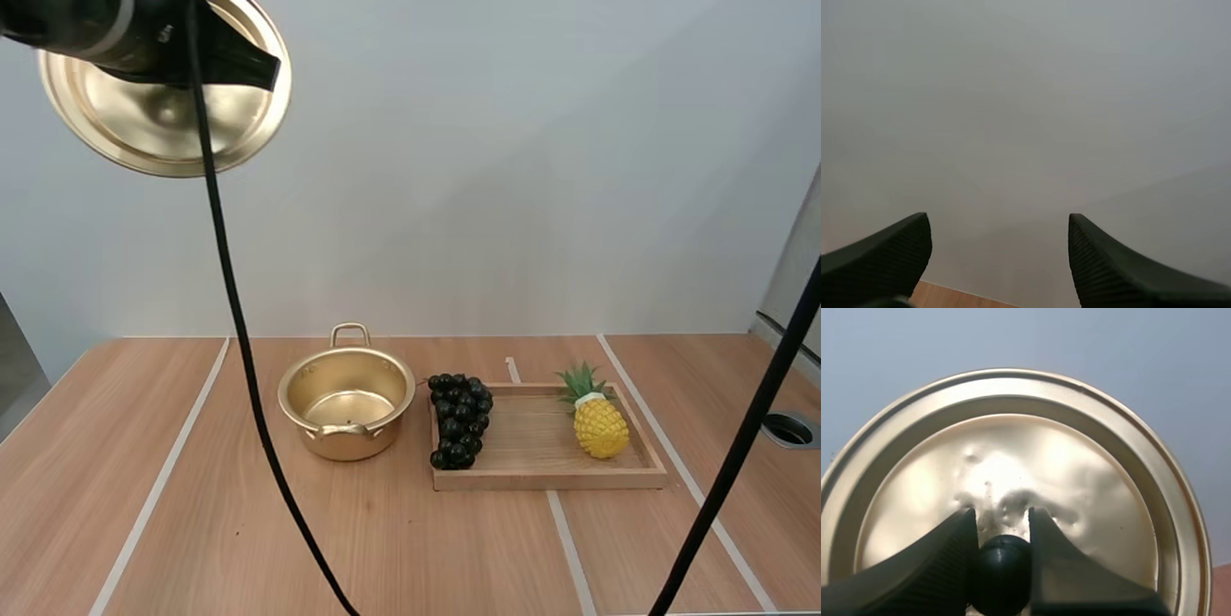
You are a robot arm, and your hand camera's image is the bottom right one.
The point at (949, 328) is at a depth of 32.0 centimeters.
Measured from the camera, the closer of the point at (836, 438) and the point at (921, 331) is the point at (921, 331).
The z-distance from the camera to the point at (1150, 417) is 36.5 centimeters.
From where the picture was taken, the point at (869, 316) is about 31.6 centimeters away.
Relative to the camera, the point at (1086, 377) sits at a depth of 34.2 centimeters.
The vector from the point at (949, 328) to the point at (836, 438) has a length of 20.3 centimeters.
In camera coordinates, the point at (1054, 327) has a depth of 31.7 centimeters.
